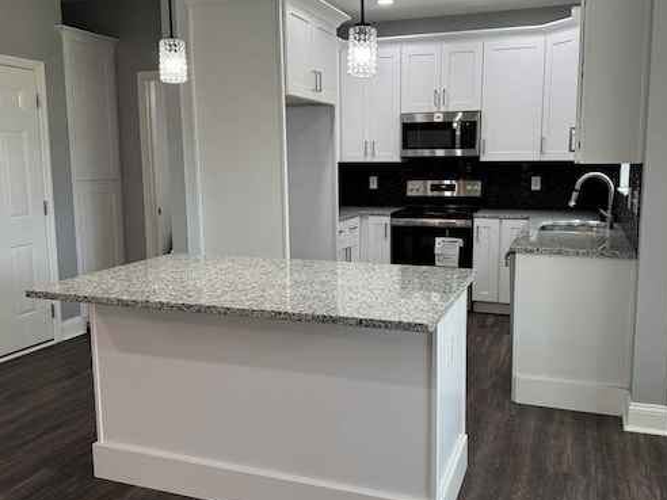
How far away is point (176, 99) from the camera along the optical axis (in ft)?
12.9

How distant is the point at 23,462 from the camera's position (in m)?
2.79

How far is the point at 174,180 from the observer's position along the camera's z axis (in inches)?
160

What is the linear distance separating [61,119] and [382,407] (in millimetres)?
3654

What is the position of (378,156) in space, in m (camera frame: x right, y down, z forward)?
(0.43, -0.89, 5.53)

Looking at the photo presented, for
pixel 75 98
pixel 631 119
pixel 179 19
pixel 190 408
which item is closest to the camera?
pixel 190 408

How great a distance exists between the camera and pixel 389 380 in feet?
6.85

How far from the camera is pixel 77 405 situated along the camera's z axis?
340 cm

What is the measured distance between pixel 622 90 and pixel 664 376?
1.44 m

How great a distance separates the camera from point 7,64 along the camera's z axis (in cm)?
409

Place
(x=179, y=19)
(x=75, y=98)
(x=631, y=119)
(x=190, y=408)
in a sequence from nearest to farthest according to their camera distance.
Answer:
(x=190, y=408) < (x=631, y=119) < (x=179, y=19) < (x=75, y=98)

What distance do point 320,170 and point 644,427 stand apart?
2.91 m

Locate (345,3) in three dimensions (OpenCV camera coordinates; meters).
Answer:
(0.10, -2.13, 5.00)

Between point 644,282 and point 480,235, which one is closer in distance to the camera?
point 644,282

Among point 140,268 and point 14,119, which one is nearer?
point 140,268

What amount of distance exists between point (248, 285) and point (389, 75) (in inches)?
143

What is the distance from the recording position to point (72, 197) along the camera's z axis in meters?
4.68

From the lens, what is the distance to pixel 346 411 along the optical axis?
2.18 metres

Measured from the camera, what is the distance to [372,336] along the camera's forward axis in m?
2.08

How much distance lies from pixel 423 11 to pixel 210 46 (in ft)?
7.32

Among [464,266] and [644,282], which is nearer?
[644,282]

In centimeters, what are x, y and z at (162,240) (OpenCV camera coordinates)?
(-156, -9, 539)

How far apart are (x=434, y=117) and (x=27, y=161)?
3.29 m
